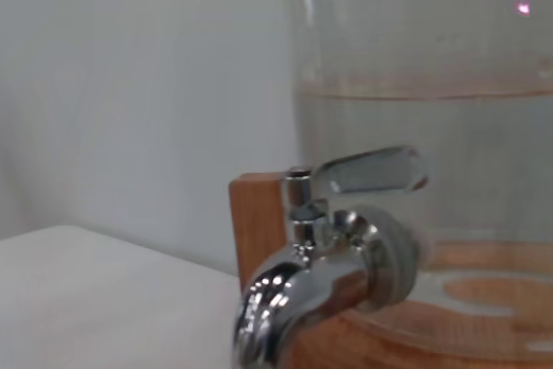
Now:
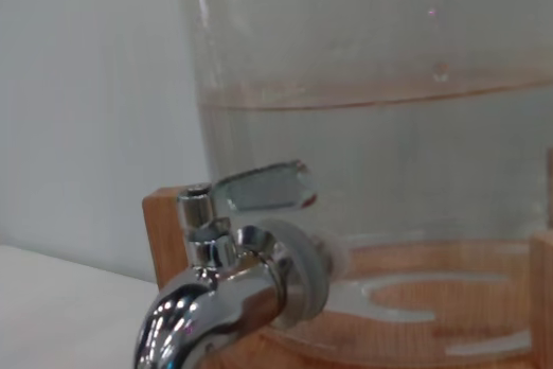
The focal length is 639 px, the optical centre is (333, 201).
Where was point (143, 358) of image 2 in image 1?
[242, 330]
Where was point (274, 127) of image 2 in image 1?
[372, 117]
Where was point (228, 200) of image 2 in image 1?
[331, 182]
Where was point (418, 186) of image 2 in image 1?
[511, 181]
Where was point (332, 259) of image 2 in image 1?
[418, 247]
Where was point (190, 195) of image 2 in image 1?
[293, 176]
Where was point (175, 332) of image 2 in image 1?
[272, 307]
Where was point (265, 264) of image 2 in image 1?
[357, 247]
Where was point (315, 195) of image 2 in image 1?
[425, 179]
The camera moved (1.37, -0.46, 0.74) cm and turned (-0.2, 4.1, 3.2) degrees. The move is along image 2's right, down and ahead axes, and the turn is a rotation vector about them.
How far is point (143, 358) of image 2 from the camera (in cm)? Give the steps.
Same point in image 1: (242, 330)
Lens distortion: small
Corrected for the turn = (242, 330) rotated by (0.2, -4.1, -3.2) degrees = (202, 335)
Shift in x = 202 - 143 = 59 px
Pixels from centre = 202 - 333 = -131 px
Depth = (focal length * move right - pixels from centre * move ahead) / shift = (639 * 1.37 - (-131) * 0.74) / 59 = (875.43 - (-96.94)) / 59 = 972.37 / 59 = 16.5 cm
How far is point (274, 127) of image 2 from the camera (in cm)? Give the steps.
Same point in image 1: (372, 117)
Lens distortion: small
Corrected for the turn = (372, 117) rotated by (0.2, -4.1, -3.2) degrees = (321, 114)
Shift in x = 321 - 274 = 47 px
Pixels from centre = 321 - 333 = -12 px
Depth = (focal length * move right - pixels from centre * move ahead) / shift = (639 * 1.37 - (-12) * 0.74) / 47 = (875.43 - (-8.88)) / 47 = 884.31 / 47 = 18.8 cm
